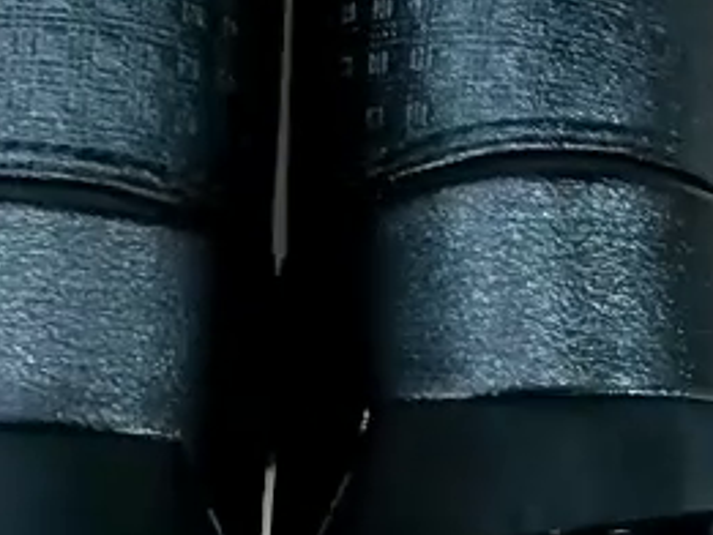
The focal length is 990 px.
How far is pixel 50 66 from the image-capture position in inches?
3.77

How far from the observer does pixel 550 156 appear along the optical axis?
101 mm

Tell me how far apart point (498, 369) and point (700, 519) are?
0.028 metres

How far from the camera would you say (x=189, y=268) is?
10.0 cm

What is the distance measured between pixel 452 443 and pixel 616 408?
0.016 m

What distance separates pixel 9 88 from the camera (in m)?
0.094

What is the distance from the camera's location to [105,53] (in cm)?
9.8

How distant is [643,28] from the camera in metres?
0.104

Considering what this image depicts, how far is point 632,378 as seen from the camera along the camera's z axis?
0.315ft

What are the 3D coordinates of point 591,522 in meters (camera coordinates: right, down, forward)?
(0.023, 0.025, 0.093)

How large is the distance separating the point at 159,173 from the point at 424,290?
0.029 metres

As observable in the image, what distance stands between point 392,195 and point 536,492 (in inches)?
1.35

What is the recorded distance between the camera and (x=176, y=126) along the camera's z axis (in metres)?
0.101

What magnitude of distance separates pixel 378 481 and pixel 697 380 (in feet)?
0.113

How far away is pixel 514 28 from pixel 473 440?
0.140 ft

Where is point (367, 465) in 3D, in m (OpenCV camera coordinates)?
(0.001, 0.021, 0.101)

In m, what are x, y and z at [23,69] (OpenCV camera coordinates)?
(-0.034, -0.020, 0.095)

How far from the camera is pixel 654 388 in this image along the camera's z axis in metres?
0.096
